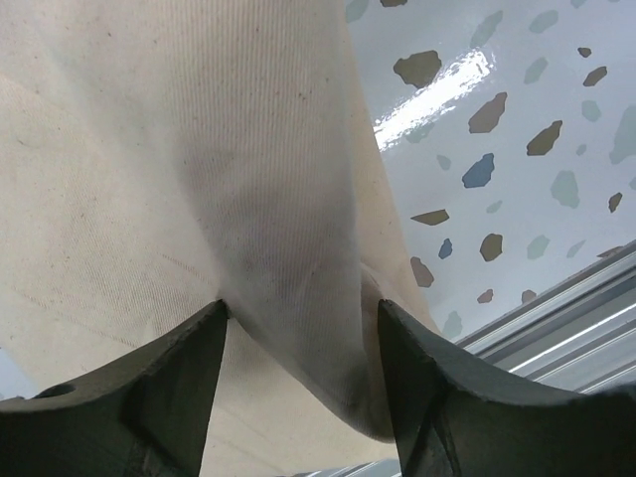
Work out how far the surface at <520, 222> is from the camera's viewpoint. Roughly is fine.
20 centimetres.

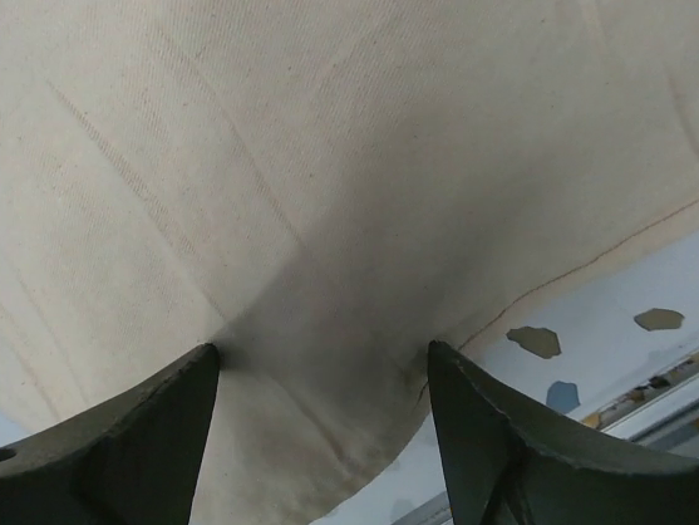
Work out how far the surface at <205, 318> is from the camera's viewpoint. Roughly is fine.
16 centimetres.

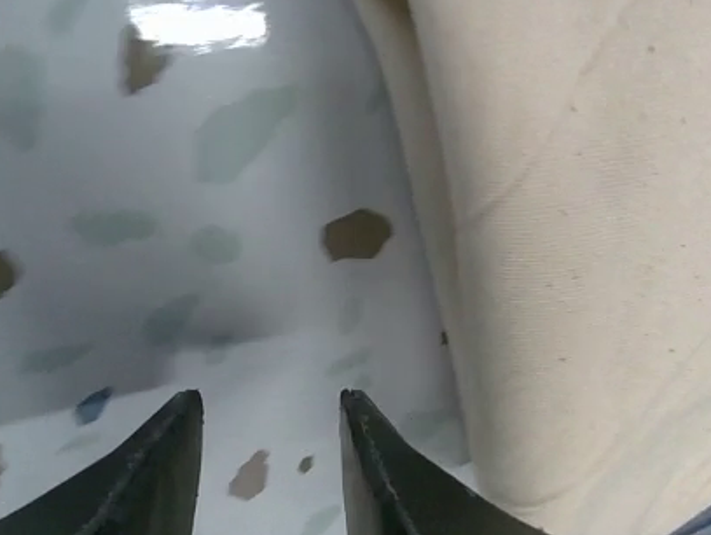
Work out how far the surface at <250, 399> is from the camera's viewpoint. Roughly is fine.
17 centimetres.

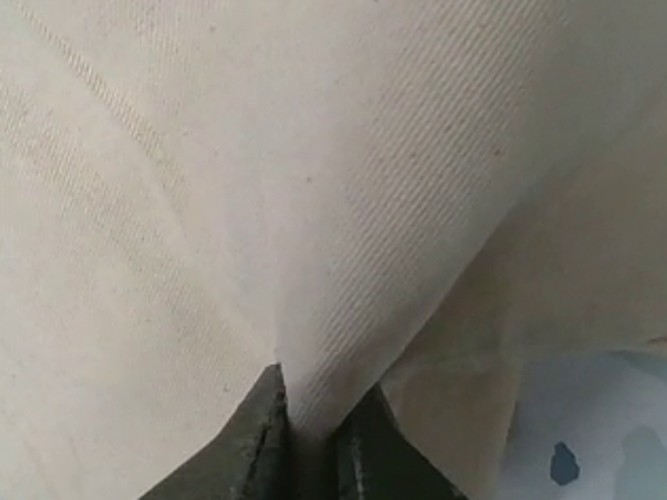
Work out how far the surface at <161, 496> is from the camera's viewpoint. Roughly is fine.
9 centimetres.

